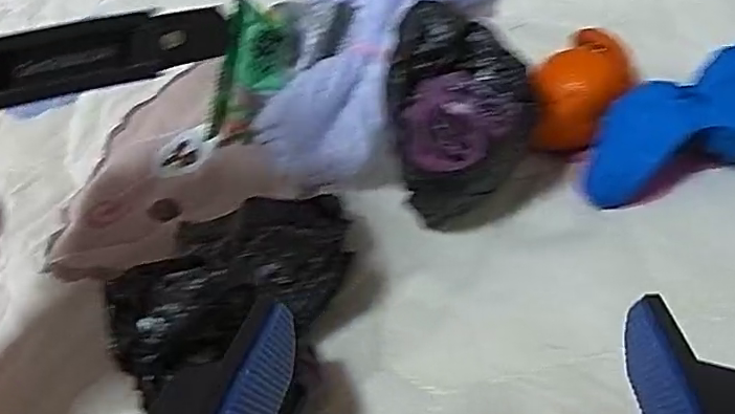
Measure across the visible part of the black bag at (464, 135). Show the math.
Physical span ≈ 8.6 cm
Edge pixels: (454, 2), (471, 215)
Span in the image = √((471 − 454)² + (215 − 2)²) = 214 px
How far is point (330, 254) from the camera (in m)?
0.221
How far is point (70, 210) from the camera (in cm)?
30.9
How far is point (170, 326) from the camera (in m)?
0.163
